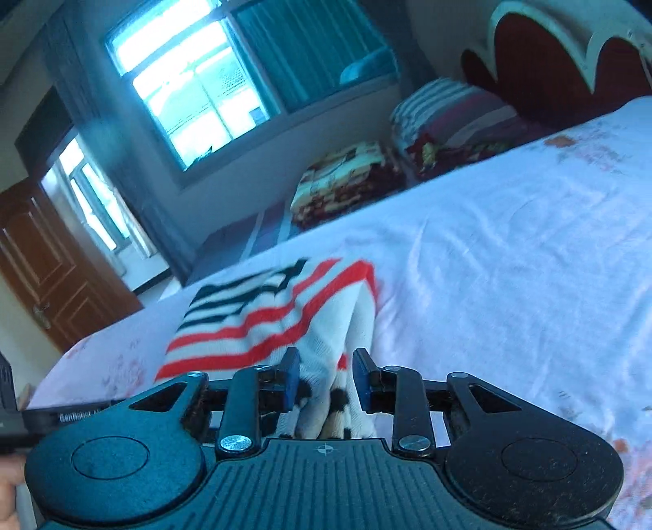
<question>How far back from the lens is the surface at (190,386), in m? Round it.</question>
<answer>About 0.07 m</answer>
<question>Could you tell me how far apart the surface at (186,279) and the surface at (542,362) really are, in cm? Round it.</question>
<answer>About 203 cm</answer>
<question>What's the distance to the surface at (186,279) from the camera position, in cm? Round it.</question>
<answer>About 187 cm</answer>
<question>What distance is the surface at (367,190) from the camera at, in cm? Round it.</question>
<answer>About 115 cm</answer>
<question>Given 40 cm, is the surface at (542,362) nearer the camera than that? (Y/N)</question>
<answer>Y</answer>
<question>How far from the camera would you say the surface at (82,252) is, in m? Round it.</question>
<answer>About 1.90 m</answer>
